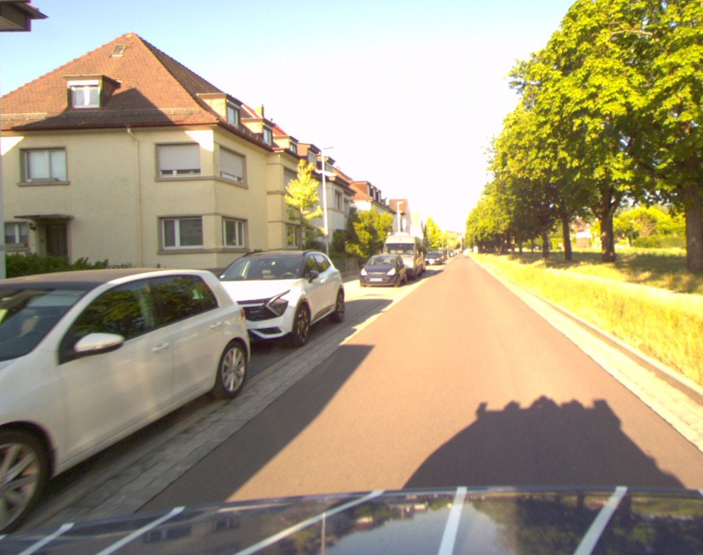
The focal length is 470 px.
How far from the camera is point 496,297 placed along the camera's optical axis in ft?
45.6

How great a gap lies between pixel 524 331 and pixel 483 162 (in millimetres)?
29997

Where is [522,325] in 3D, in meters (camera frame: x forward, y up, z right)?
(8.66, -0.95, 3.32)

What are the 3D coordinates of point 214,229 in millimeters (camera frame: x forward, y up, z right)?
(21103, 2000, -5238)

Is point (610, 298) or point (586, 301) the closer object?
point (610, 298)

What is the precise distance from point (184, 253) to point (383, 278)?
850 centimetres

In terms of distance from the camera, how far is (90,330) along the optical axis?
4186mm

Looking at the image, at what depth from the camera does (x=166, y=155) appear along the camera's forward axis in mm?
21564

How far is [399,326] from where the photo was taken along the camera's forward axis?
10.6m

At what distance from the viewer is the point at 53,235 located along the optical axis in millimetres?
23016

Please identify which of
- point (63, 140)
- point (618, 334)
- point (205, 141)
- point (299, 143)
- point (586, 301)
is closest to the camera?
point (618, 334)

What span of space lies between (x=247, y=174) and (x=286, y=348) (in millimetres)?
17523

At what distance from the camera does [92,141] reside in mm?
22088

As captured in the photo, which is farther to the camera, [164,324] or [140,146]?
[140,146]

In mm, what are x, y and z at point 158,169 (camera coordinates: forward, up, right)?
(21645, 4527, -7547)

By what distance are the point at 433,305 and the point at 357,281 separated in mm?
12144

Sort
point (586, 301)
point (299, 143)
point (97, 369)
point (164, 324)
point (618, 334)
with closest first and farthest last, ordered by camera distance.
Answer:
point (97, 369) → point (164, 324) → point (618, 334) → point (586, 301) → point (299, 143)

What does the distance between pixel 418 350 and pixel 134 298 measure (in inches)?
176

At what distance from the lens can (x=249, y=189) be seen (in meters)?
24.1

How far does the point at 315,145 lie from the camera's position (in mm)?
35683

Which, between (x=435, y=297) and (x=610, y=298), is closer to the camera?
(x=610, y=298)

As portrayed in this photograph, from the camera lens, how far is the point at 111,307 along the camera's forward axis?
14.5ft

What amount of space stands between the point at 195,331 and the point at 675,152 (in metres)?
13.8
